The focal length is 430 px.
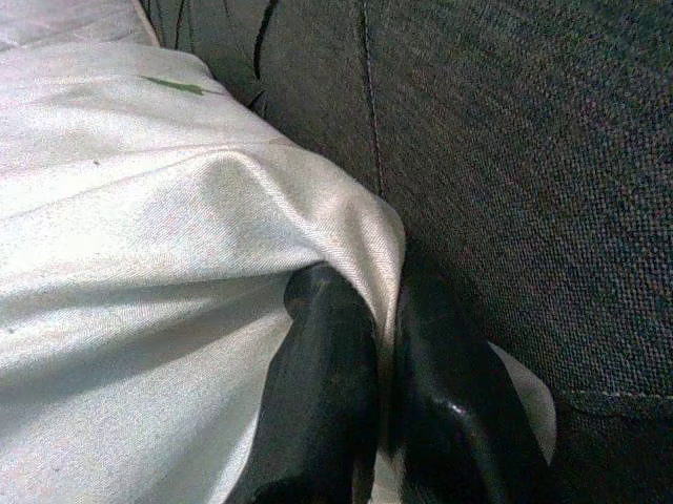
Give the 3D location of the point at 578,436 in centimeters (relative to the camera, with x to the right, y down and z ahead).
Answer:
(5.2, 4.1, 9.2)

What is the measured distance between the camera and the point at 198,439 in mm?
85

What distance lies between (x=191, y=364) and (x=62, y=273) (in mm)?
31

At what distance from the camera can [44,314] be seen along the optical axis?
83 millimetres

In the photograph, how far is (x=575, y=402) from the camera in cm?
9.1

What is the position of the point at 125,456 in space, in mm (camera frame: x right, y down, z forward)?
(-42, 41, 82)

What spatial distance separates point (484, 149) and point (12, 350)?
10.8cm

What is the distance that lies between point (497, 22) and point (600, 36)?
0.076ft

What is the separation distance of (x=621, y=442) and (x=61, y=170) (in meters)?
0.141

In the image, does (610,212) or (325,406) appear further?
(610,212)

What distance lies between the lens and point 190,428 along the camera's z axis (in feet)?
0.279

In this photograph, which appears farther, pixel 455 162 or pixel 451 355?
pixel 455 162

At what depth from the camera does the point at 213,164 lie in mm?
84

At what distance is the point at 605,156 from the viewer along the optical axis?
0.252 feet

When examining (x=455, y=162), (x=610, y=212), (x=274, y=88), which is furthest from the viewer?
(x=274, y=88)

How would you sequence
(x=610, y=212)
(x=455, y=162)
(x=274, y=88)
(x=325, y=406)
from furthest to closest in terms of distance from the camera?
(x=274, y=88) → (x=455, y=162) → (x=610, y=212) → (x=325, y=406)

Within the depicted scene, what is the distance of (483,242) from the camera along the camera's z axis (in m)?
0.108

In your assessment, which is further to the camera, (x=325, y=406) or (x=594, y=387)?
(x=594, y=387)

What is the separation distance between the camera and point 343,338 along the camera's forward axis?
0.064 meters

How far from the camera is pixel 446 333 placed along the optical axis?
6.5 cm

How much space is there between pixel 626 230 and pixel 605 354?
2.6 centimetres

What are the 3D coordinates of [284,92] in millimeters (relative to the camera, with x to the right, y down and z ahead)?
(-27, -76, 207)
